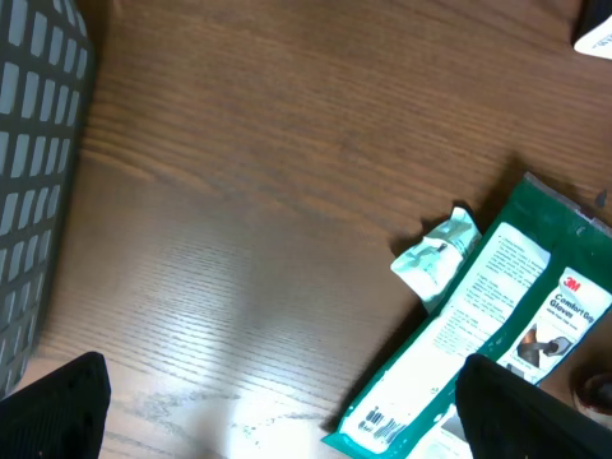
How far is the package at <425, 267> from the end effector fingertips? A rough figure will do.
~29 cm

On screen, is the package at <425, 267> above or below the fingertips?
above

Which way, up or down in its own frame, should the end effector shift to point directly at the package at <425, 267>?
down

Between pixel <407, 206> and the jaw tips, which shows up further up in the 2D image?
pixel <407, 206>

